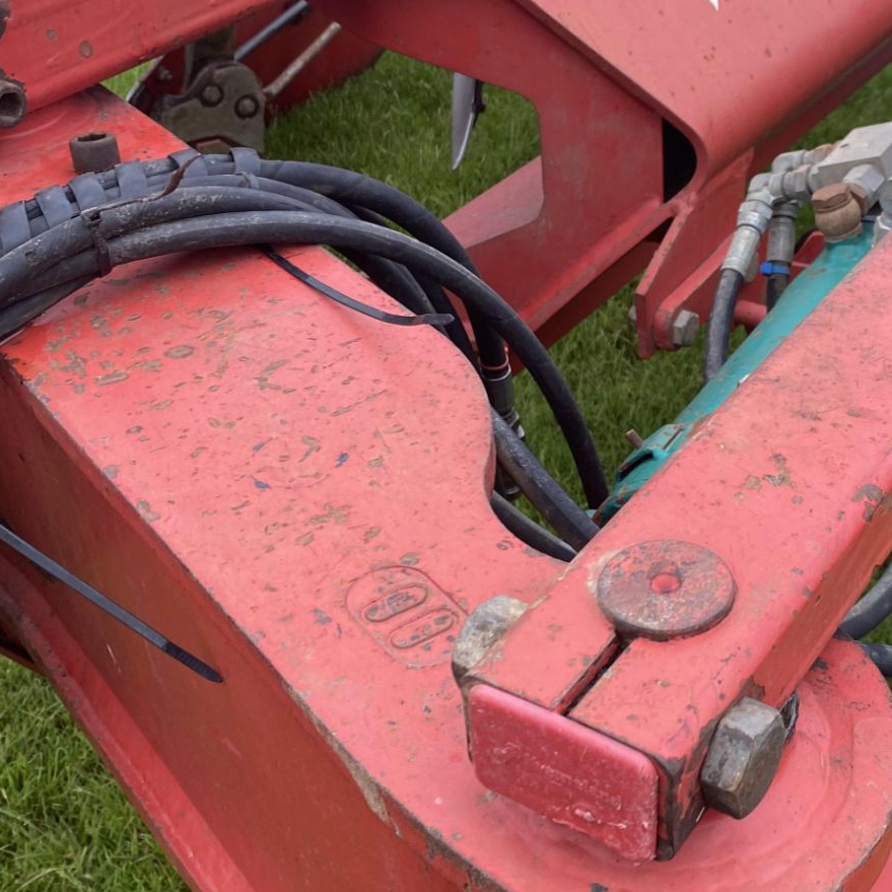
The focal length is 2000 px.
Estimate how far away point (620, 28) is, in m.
1.645
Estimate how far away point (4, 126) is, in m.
1.320
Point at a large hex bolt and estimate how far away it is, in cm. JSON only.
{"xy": [743, 757], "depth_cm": 88.6}
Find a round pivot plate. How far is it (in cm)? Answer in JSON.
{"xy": [666, 590], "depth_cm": 92.9}
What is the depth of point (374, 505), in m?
1.053
